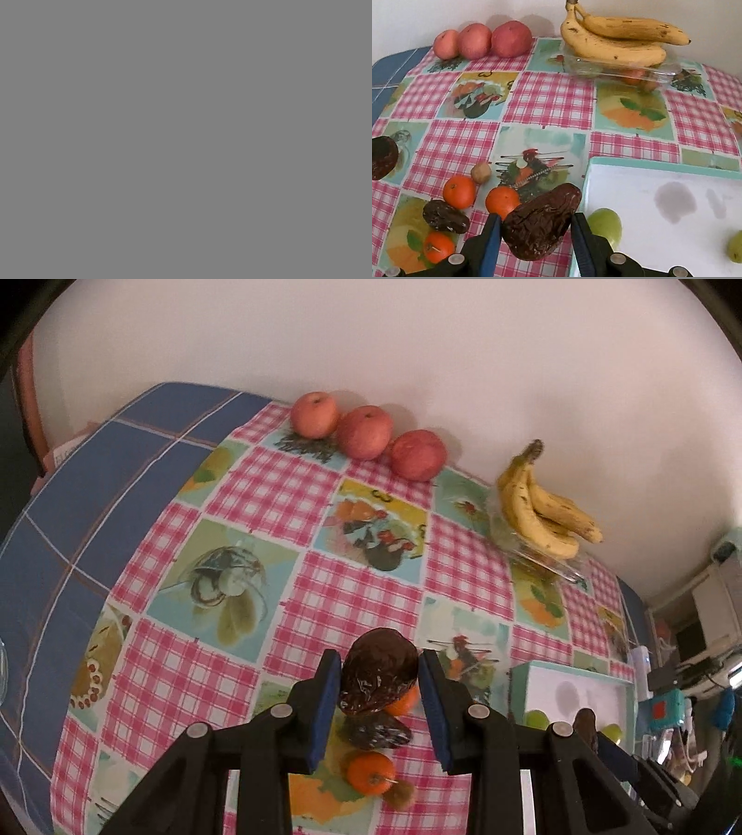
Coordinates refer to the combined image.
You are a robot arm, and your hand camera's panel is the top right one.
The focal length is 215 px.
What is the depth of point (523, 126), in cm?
28.8
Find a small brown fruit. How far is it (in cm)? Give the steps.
Position in the image: (480, 172)
Opposite edges: (472, 178), (491, 168)
Span in the image = sqrt((491 - 472)^2 + (178 - 168)^2) = 21 px
Actual span ≈ 2.5 cm
Depth = focal length * actual span / span in the image = 215 * 2.5 / 21 = 25.6 cm
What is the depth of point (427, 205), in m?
0.218
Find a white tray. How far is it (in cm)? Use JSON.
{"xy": [675, 168], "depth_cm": 20.9}
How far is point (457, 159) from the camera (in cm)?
28.1
